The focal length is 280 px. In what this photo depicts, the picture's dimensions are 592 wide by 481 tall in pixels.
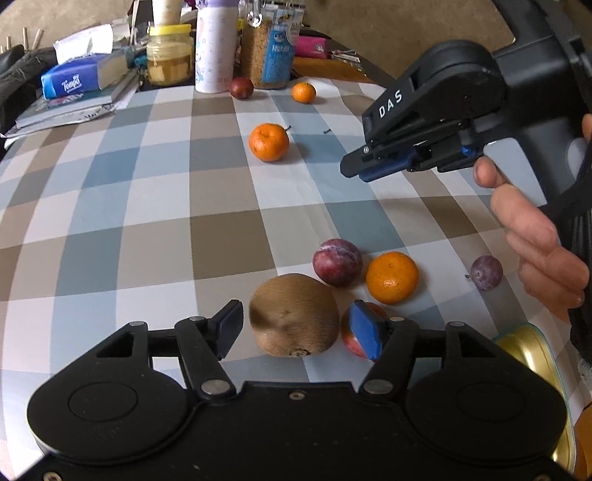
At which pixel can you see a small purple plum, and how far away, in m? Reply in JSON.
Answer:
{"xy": [487, 273], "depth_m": 0.214}

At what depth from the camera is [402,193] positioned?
0.302 metres

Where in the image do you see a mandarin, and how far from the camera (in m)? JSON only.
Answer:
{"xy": [392, 278], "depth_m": 0.188}

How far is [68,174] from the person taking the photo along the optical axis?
9.17 inches

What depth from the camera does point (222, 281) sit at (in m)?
0.196

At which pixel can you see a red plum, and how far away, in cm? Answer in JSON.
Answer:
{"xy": [337, 262], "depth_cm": 19.1}

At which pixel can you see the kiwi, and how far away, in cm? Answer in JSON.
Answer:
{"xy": [294, 315], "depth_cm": 13.4}

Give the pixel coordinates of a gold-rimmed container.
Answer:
(533, 355)

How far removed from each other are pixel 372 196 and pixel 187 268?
0.649ft

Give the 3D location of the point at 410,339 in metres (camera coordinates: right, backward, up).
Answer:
(0.037, -0.082, -0.033)

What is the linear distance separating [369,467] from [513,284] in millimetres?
319

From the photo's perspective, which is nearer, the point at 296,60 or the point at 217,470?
the point at 217,470

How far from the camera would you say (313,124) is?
0.362m

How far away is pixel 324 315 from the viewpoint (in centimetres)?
13.9

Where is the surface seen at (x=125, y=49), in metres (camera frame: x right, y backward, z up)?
(-0.335, -0.356, 0.371)

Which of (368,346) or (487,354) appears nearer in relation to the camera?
(487,354)

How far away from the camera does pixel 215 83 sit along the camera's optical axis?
0.372m

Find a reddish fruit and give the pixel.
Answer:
(352, 339)

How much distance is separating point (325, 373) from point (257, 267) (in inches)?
3.67

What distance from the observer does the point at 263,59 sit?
0.369m

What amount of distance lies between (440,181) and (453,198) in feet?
0.114

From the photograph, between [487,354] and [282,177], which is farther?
[282,177]

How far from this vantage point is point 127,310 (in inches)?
6.55
